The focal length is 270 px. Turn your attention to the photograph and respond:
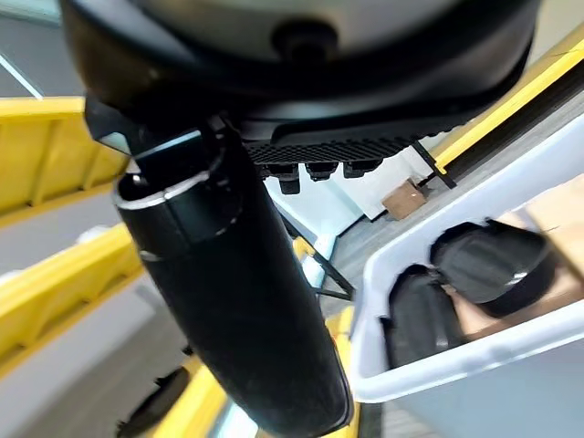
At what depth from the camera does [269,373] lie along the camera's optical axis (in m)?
0.075

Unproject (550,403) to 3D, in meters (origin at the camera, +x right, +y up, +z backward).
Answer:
(0.305, -0.208, -0.315)

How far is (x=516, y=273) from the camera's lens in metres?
0.430

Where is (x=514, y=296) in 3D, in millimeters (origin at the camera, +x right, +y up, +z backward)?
(332, -103, -407)

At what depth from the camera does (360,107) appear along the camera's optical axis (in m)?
0.055

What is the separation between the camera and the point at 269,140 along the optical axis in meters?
0.062

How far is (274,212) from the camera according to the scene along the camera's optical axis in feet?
0.233

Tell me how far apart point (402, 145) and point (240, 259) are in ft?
0.166

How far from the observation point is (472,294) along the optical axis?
0.467m

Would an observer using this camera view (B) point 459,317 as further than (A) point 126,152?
Yes

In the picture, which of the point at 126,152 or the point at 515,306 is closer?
the point at 126,152

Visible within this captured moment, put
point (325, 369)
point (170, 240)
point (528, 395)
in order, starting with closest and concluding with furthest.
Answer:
point (170, 240) → point (325, 369) → point (528, 395)

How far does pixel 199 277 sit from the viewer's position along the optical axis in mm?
62

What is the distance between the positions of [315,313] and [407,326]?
0.538 metres

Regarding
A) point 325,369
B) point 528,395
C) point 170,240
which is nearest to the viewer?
point 170,240

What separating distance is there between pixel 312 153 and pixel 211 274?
4.2 centimetres

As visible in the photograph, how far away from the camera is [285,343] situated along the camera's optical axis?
0.073 metres

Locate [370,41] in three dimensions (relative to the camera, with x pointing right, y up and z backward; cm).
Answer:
(1.3, 3.0, -4.6)

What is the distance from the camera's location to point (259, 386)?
0.249 feet

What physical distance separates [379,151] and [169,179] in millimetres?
54

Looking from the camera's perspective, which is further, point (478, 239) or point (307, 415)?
point (478, 239)

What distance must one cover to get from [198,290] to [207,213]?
0.73 inches
